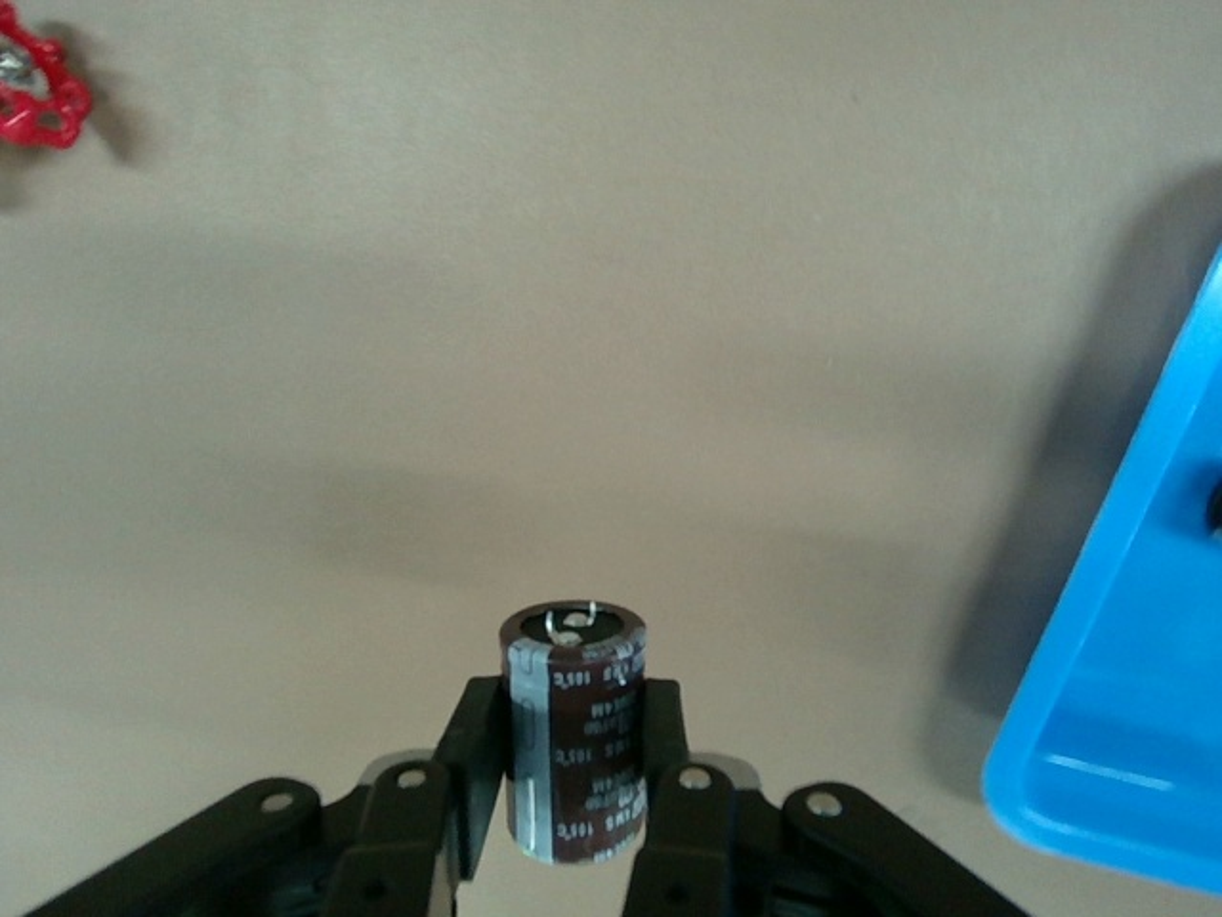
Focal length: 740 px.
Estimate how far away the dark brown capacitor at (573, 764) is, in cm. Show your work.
Physical span ≈ 5.2 cm
Edge pixels: (573, 600), (573, 862)
Span in pixels = 862 − 600 = 262 px
Depth = focal length × physical span ÷ span in pixels = 740 × 5.2 ÷ 262 = 14.7 cm
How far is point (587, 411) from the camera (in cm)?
28.7
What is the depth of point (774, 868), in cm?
10.6
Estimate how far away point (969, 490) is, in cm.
28.3
